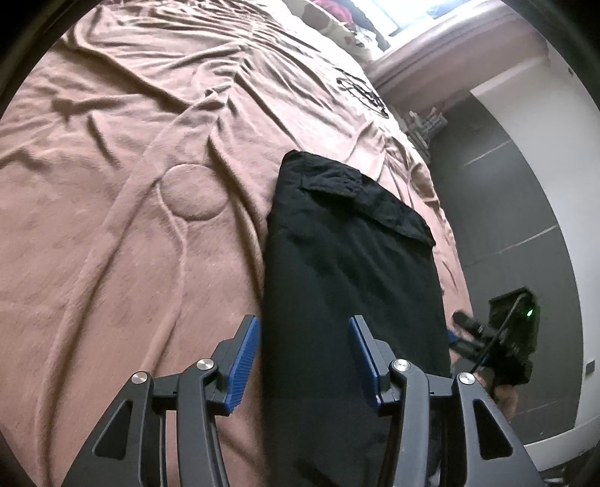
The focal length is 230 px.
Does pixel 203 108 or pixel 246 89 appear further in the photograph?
pixel 246 89

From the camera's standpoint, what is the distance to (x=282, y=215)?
0.165 m

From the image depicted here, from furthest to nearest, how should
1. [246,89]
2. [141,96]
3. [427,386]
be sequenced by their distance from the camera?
1. [246,89]
2. [141,96]
3. [427,386]

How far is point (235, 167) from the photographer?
0.165 meters

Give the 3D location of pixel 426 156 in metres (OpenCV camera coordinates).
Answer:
(0.951, -0.777, 1.439)

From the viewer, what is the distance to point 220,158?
0.160m

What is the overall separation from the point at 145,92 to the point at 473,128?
199.3 centimetres

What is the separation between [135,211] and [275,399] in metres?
0.131

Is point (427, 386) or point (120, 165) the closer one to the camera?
point (427, 386)

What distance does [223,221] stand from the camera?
0.153 metres

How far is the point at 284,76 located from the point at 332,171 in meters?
0.261

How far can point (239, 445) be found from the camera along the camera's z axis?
0.100 meters

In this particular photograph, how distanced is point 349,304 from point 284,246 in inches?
2.44

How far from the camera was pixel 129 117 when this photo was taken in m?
0.114

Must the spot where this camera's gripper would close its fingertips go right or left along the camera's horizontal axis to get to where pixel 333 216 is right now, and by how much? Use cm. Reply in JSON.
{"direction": "right", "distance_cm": 2.7}

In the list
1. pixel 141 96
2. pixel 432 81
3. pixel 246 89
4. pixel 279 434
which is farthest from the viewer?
pixel 432 81

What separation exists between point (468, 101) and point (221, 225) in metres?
2.140

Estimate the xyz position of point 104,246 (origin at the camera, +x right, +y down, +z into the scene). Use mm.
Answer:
(-101, -6, 87)

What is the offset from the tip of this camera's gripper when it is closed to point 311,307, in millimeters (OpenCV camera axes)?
(7, -3, 16)

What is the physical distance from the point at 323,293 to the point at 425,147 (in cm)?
174.5

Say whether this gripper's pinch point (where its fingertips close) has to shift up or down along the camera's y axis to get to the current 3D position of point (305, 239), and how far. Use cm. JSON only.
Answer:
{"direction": "up", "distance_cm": 4.8}

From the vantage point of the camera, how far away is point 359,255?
7.18 inches

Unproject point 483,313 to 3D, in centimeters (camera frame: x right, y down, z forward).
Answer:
(121.4, 36.6, 115.1)

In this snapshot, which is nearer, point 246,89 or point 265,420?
point 265,420

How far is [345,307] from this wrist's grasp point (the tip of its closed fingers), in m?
0.043

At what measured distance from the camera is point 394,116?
1304mm

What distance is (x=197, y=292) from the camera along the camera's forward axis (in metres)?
0.124
